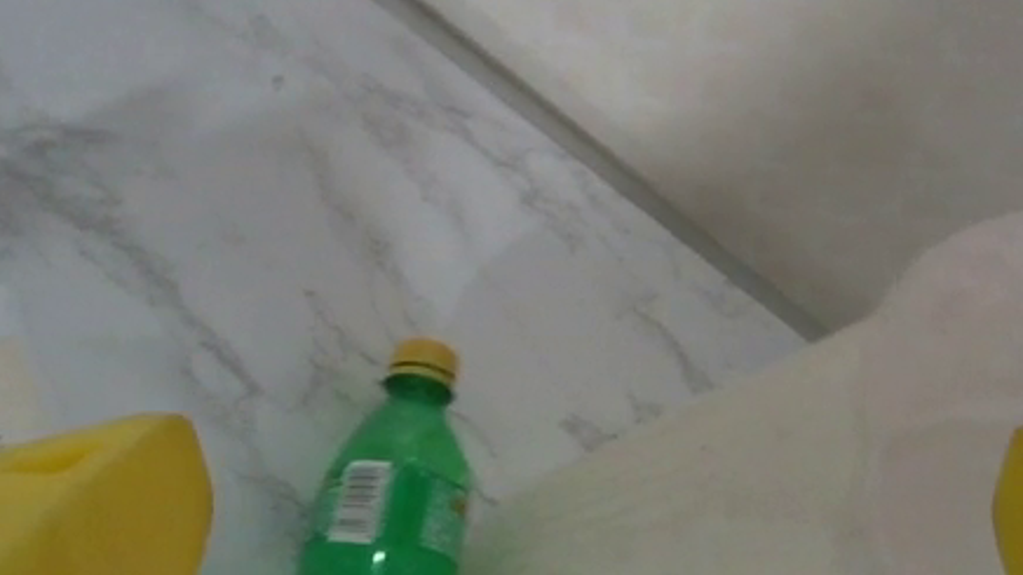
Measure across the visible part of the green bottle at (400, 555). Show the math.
Physical span ~ 5.8 cm
Edges: (308, 535), (459, 569)
Apparent span = sqrt((459 - 308)**2 + (569 - 535)**2) = 155 px
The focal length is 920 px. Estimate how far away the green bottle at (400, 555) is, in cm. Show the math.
Distance = focal length * physical span / apparent span = 920 * 5.8 / 155 = 34.4 cm
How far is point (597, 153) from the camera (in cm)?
60.9
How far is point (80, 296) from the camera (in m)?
0.357
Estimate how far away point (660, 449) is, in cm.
33.7
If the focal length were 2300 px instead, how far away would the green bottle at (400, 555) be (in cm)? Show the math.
Distance = focal length * physical span / apparent span = 2300 * 5.8 / 155 = 86.1 cm
